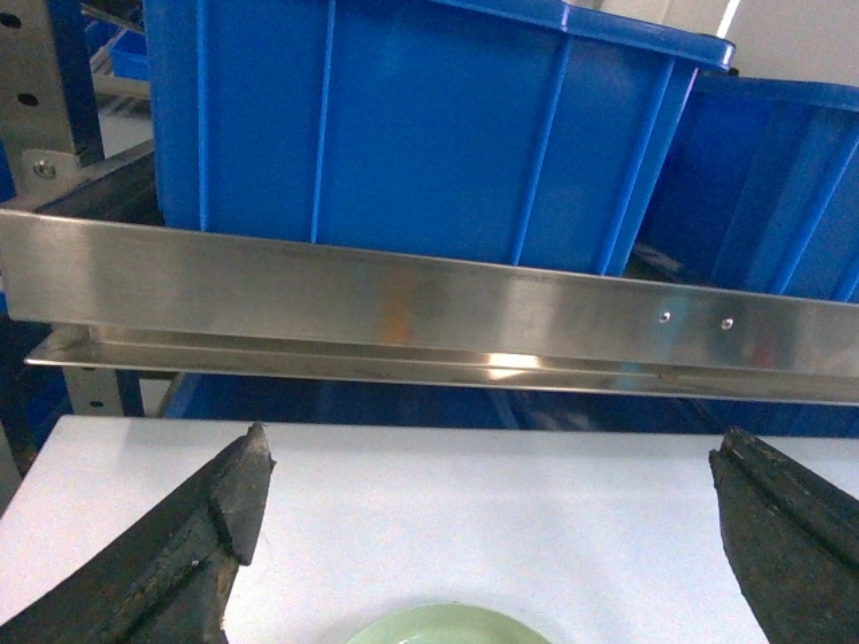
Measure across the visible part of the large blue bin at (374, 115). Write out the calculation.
Real size: about 31.2 cm
Edge pixels: (152, 92), (667, 146)
Size in pixels = sqrt((667 - 152)^2 + (146 - 92)^2) = 518 px
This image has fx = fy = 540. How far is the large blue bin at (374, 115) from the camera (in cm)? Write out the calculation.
Distance = focal length * real size / size in pixels = 540 * 31.2 / 518 = 32.5 cm
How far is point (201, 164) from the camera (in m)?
0.304
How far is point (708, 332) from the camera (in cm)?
42.3
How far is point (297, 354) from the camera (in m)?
0.375
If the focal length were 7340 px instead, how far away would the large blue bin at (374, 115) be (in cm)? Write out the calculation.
Distance = focal length * real size / size in pixels = 7340 * 31.2 / 518 = 442.1 cm
